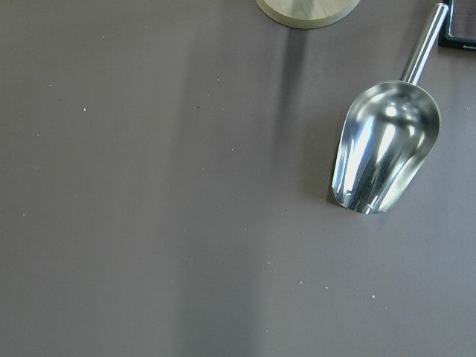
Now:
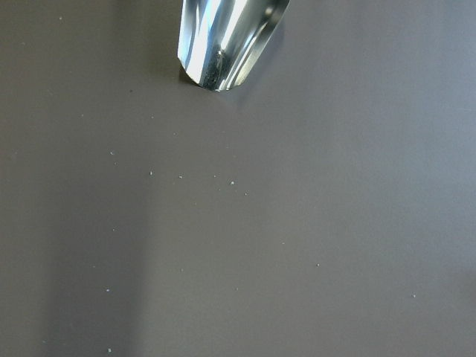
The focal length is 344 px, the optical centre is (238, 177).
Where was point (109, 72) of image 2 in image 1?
[269, 193]
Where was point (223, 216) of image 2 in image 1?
[364, 327]
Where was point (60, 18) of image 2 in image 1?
[232, 148]
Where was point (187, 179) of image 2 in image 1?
[332, 290]
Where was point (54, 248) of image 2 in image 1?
[217, 342]
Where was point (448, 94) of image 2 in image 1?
out of view
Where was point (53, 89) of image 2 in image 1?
[223, 206]
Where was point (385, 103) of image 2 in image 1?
out of view
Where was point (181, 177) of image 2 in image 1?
[326, 287]
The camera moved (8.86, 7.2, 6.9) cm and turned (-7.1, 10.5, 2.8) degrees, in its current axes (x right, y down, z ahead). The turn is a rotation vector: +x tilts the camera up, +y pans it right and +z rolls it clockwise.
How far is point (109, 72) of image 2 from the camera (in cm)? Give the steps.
Match in image 1: (269, 193)
Lens distortion: small
With the camera's turn undone = (269, 193) rotated by (7.1, -10.5, -2.8) degrees = (205, 150)
Parallax in x = 205 - 109 = 96 px
Pixels from centre = 205 - 238 = -33 px
Depth = (focal length * move right - pixels from centre * move ahead) / parallax = (344 * 8.86 - (-33) * 6.9) / 96 = (3047.84 - (-227.7)) / 96 = 3275.54 / 96 = 34.1 cm
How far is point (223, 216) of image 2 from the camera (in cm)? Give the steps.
Match in image 1: (364, 327)
Lens distortion: small
With the camera's turn undone = (364, 327) rotated by (7.1, -10.5, -2.8) degrees = (298, 269)
Parallax in x = 298 - 223 = 75 px
Pixels from centre = 298 - 238 = 60 px
Depth = (focal length * move right - pixels from centre * move ahead) / parallax = (344 * 8.86 - 60 * 6.9) / 75 = (3047.84 - 414) / 75 = 2633.84 / 75 = 35.1 cm
